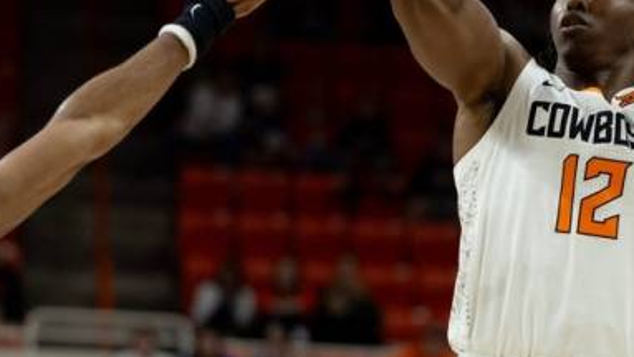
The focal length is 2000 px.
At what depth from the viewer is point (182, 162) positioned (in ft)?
60.2

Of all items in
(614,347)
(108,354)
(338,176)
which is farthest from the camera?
(338,176)

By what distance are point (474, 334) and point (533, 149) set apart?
1.65 ft

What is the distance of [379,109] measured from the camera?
18988mm

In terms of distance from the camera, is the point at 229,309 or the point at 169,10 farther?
the point at 169,10

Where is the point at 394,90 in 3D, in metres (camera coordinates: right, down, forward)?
(0.78, -0.88, 19.92)

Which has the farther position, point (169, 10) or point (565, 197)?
point (169, 10)

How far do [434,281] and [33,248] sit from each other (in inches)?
150

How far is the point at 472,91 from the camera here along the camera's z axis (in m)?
5.15

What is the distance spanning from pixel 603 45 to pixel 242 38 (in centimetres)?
1486

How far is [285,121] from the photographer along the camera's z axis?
752 inches

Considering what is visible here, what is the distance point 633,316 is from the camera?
196 inches

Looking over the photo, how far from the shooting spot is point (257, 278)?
16.7 m

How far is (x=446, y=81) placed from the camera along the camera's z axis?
16.9 feet

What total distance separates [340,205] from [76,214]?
2.60m

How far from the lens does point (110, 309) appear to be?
665 inches

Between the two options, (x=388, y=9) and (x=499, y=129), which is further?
(x=388, y=9)

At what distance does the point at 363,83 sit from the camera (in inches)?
784

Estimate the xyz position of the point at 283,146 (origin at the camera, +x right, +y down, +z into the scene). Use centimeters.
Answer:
(-30, -30, 1841)

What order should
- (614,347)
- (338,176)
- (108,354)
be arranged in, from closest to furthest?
(614,347), (108,354), (338,176)

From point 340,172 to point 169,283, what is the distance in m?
1.86

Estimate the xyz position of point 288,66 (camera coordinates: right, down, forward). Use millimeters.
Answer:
(-279, -1108, 19807)

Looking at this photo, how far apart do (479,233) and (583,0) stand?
73 centimetres
